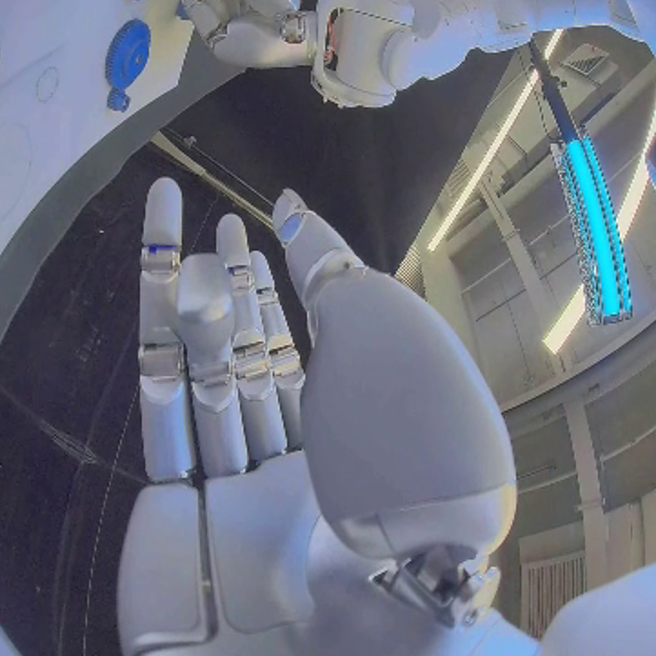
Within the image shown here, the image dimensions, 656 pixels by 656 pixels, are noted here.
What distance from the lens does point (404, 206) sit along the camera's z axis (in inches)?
50.74

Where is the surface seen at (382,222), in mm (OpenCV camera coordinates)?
(309, -475, 1313)

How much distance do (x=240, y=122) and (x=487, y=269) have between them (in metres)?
2.71

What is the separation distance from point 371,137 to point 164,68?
1.05 metres

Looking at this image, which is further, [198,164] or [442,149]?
[442,149]

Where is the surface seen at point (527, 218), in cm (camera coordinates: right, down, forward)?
(235.4, -98.1, 218.6)

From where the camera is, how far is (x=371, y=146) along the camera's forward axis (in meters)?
1.07

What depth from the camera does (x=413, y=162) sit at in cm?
115.8

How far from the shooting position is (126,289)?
628mm

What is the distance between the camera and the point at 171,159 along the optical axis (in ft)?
2.16

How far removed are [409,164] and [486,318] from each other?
194.5cm

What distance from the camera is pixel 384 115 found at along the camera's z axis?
99.3 cm

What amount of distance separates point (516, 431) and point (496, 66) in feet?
6.98

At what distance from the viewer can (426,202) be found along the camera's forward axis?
4.277ft

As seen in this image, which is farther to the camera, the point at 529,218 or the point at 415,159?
the point at 529,218

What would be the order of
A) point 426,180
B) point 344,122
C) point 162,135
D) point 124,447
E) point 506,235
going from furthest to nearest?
point 506,235, point 426,180, point 344,122, point 162,135, point 124,447

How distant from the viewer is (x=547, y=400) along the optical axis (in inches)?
52.61

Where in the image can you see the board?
(13, 140)
